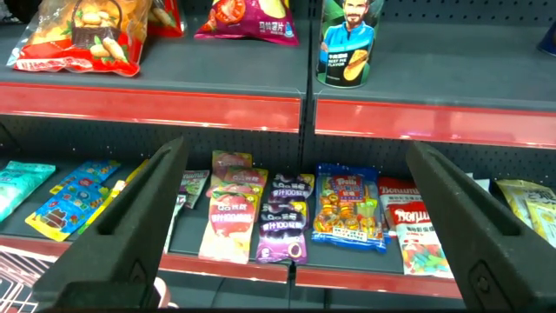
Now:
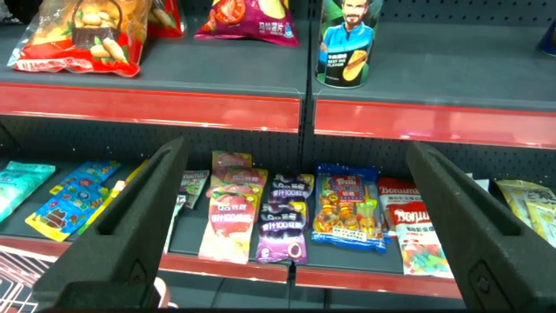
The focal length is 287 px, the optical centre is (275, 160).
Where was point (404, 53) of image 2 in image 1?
[405, 53]
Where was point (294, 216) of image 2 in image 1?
[294, 215]
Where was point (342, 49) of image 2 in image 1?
[343, 49]
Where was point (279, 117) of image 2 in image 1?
[279, 117]
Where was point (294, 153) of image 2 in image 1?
[295, 153]
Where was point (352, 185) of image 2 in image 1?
[352, 185]
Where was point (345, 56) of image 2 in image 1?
[346, 55]
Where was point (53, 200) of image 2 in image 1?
[53, 200]
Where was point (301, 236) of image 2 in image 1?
[301, 236]
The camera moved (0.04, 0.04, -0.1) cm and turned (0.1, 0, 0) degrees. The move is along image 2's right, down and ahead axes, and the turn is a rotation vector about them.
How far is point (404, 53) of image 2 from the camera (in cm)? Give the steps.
Match in image 1: (405, 53)
Lens distortion: small
Corrected for the turn = (405, 53) rotated by (-0.1, 0, 0) degrees = (405, 54)
Shift in x = 405 - 404 = 1 px, too small to triangulate
Estimated depth ≈ 43.0 cm
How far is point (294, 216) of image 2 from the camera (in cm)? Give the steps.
Match in image 1: (294, 215)
Lens distortion: small
Corrected for the turn = (294, 215) rotated by (-0.1, 0, 0) degrees = (294, 216)
Shift in x = 294 - 294 = 0 px, too small to triangulate
Estimated depth ≈ 67.0 cm
